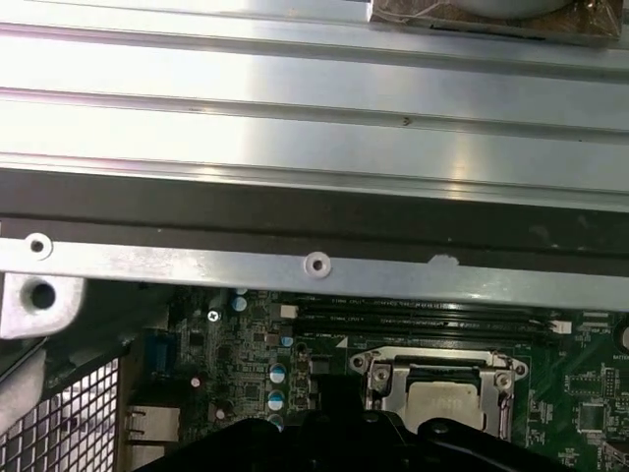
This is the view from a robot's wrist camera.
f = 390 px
[INFO] more distant of pixel x=183, y=21 / pixel x=402, y=427: Pixel x=183, y=21.
[INFO] spatial distance pixel x=183, y=21 to pixel x=518, y=164: 23.3 cm.
[INFO] pixel x=402, y=404 z-depth: 21.3 cm.
[INFO] pixel x=429, y=143 depth: 25.2 cm.
[INFO] estimated depth of pixel x=472, y=19: 24.2 cm.
[INFO] distance camera to pixel x=518, y=164: 25.3 cm.
[INFO] pixel x=64, y=131 depth value: 23.9 cm.
